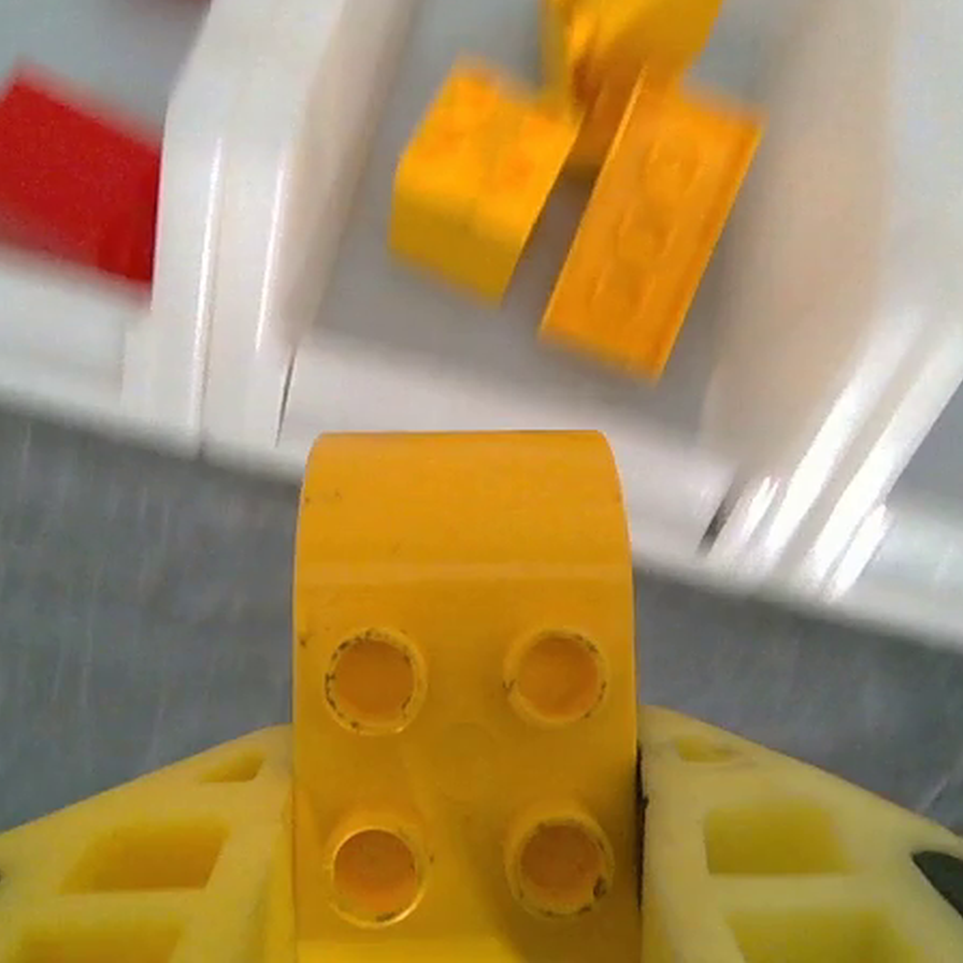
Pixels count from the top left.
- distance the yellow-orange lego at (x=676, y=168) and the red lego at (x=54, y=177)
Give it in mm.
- 138 mm
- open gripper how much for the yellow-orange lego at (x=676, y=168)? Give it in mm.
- 30 mm
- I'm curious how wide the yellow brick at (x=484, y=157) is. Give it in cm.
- 3.2 cm
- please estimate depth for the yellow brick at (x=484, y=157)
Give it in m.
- 0.184 m
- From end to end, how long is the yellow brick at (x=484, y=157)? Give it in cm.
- 4.7 cm
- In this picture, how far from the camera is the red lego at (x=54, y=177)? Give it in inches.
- 7.0 in
